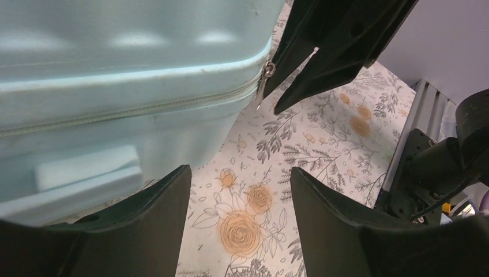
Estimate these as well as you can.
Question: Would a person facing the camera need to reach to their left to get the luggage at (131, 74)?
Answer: no

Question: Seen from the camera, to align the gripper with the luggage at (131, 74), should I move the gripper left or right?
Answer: left

